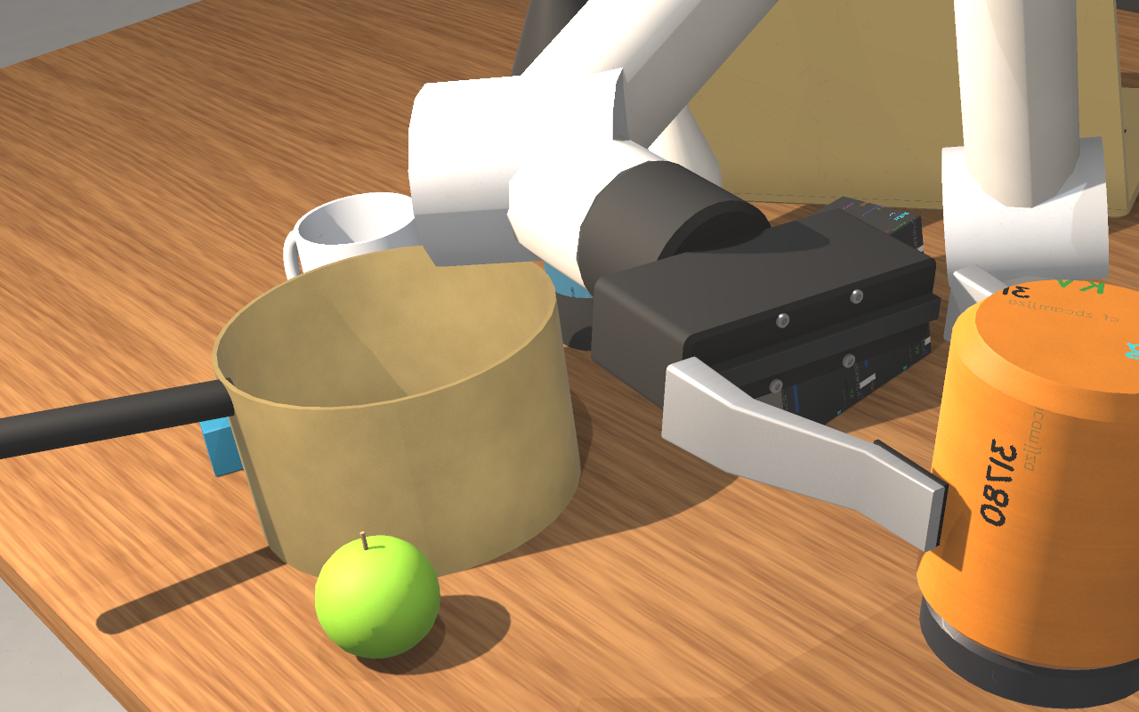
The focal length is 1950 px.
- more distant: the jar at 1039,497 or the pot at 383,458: pot
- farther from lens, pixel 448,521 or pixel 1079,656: pixel 448,521
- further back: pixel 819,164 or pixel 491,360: pixel 819,164
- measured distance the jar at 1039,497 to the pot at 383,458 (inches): 21.5
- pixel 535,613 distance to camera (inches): 41.0
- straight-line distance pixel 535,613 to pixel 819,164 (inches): 20.0
